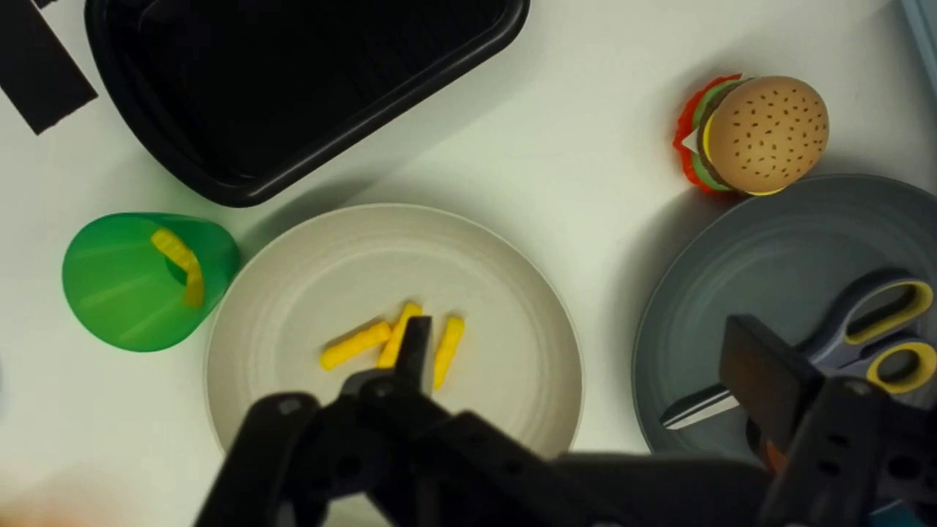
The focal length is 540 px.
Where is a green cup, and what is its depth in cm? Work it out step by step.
Location: (116, 307)
Opposite edges: (151, 212), (151, 351)
Size in pixels = 351 - 212 = 139 px
Physical size ~ 7.9 cm
Depth = focal length * physical size / size in pixels = 540 * 7.9 / 139 = 30.7 cm
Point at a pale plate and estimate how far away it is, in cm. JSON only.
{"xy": [505, 293], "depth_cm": 37.1}
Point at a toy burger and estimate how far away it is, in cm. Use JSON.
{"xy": [768, 135], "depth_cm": 29.8}
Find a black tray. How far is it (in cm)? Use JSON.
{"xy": [343, 139], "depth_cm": 33.0}
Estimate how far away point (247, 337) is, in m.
0.36
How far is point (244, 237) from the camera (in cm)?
36.6
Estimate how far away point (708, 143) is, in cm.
31.7
